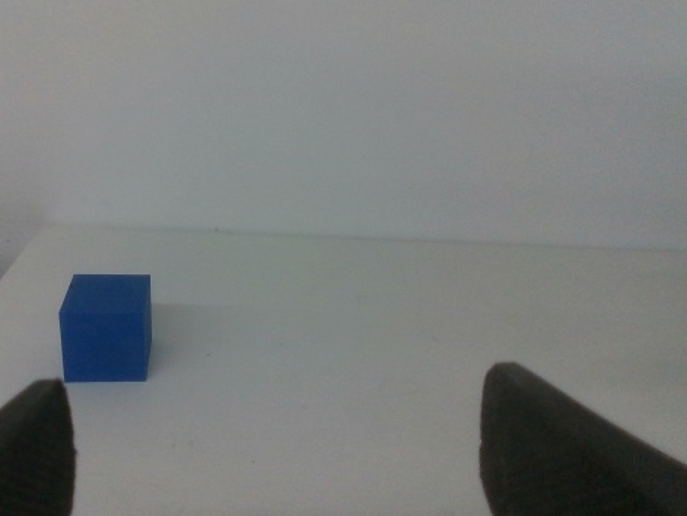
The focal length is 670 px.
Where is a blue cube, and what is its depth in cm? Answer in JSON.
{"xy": [106, 327], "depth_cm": 41.8}
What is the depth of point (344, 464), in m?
0.377
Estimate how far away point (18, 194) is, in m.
0.652
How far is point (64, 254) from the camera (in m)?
0.623
